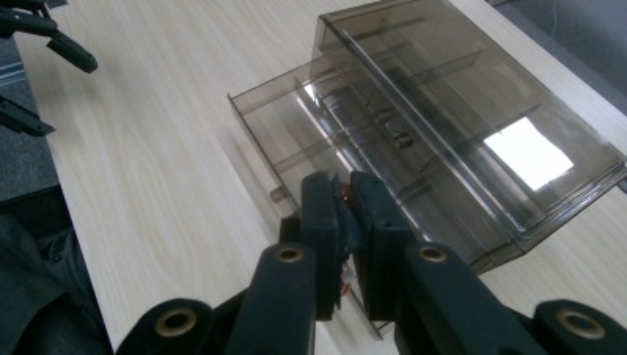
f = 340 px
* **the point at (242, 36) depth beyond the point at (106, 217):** 5.0 in
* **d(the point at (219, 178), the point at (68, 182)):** 5.2 in
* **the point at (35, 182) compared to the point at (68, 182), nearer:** the point at (68, 182)
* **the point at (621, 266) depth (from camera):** 12.8 in
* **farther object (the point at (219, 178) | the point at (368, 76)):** the point at (219, 178)
